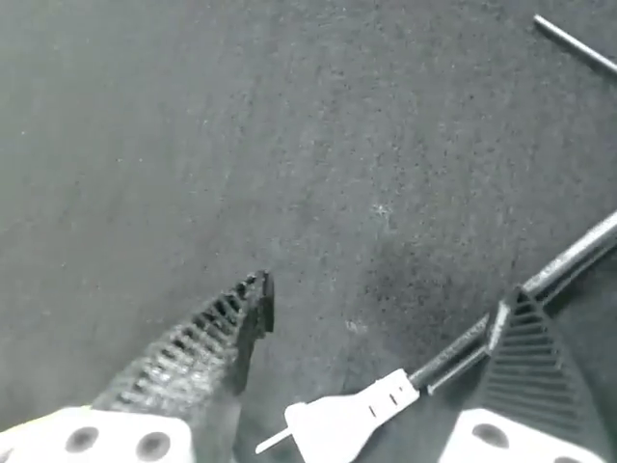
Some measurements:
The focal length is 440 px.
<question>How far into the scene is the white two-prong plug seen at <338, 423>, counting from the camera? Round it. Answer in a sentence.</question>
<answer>The white two-prong plug seen at <338, 423> has a depth from the camera of 6 in.</answer>
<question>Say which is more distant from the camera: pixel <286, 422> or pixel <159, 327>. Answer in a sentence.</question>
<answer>In terms of distance to the camera, between pixel <286, 422> and pixel <159, 327> the larger belongs to pixel <159, 327>.</answer>
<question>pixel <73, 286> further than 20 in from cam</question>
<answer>no</answer>
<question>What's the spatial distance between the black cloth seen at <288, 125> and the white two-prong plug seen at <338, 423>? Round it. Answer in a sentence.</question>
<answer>The Euclidean distance from the black cloth seen at <288, 125> to the white two-prong plug seen at <338, 423> measures 4 in.</answer>
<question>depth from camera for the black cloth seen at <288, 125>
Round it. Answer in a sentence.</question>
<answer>Along the camera's viewing axis, the black cloth seen at <288, 125> is 7 in out.</answer>
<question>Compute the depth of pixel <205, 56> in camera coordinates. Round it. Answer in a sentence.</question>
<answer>The distance from the camera to pixel <205, 56> comes out to 8 in.</answer>
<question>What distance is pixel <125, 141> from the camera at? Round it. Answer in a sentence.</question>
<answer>Measured from the camera, pixel <125, 141> is 9 in away.</answer>
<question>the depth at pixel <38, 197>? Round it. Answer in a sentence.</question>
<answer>In camera coordinates, pixel <38, 197> has a depth of 10 in.</answer>
